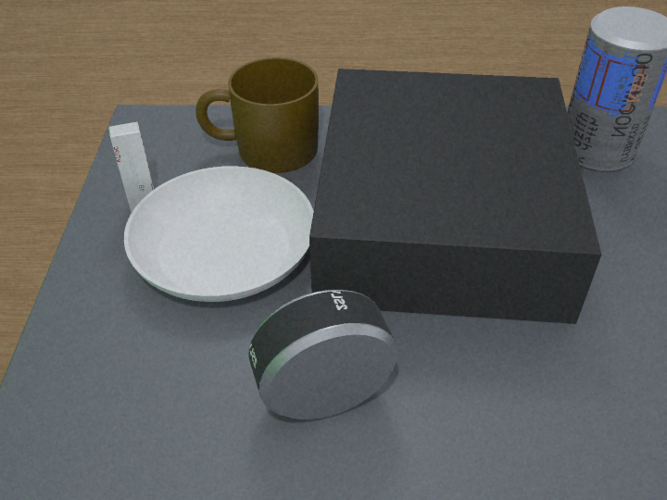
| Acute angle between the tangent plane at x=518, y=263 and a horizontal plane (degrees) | 90° |
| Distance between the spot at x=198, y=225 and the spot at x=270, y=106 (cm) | 11cm |
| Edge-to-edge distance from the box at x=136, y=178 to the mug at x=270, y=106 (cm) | 7cm |
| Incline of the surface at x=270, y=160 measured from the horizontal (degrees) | 87° |
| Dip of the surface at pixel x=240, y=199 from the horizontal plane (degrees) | 35° |
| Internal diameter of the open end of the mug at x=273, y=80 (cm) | 7cm |
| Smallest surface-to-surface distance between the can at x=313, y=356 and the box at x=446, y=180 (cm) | 4cm |
